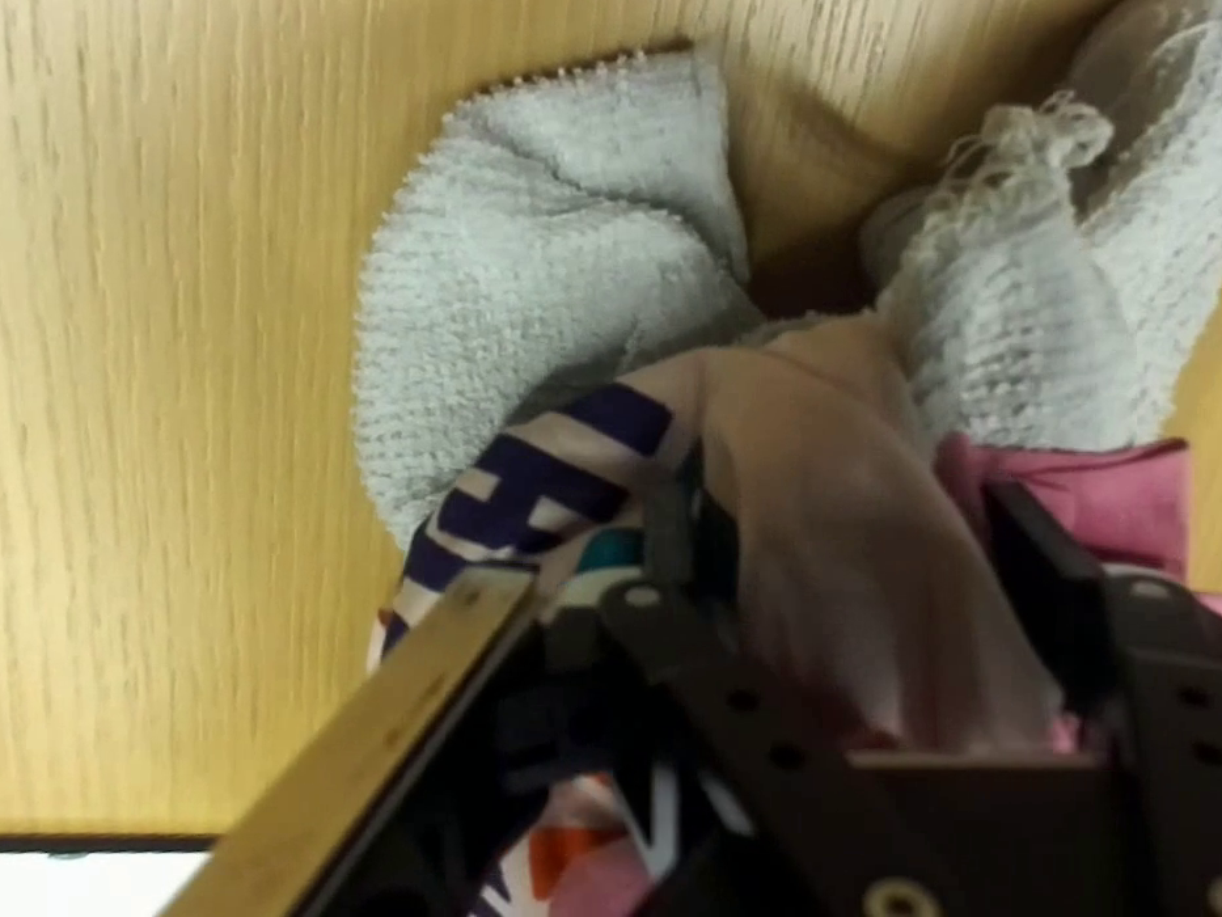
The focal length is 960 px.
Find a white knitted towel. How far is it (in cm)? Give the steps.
Position in the image: (555, 257)
Opposite edges: (355, 376), (726, 140)
Size in the image = √((726 - 355)² + (376 - 140)²) = 440 px
Actual size ≈ 8.9 cm
Distance from the camera = focal length · actual size / size in the image = 960 · 8.9 / 440 = 19.4 cm
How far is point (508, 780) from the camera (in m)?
0.112
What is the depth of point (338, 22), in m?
0.177
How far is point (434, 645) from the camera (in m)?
0.111
